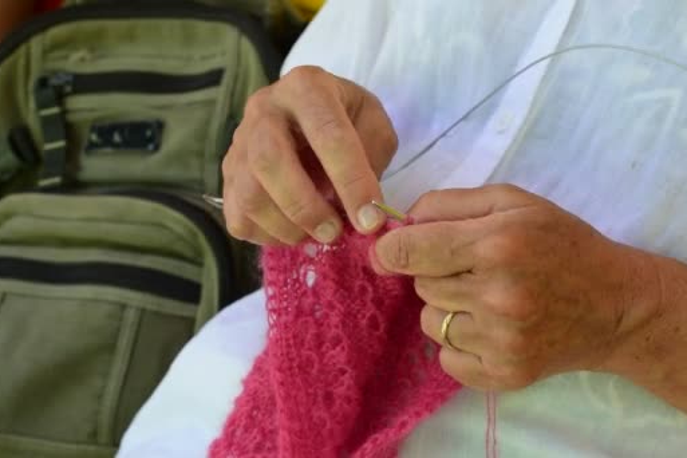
Along the camera's viewing axis, the knitting needle at (x=379, y=205) is 24.0 in out.
Looking through the camera, the surface at (x=94, y=376) is about 35.4 in away.
The z-distance from the camera to the backpack zipper at (x=130, y=82) is 38.0 in.
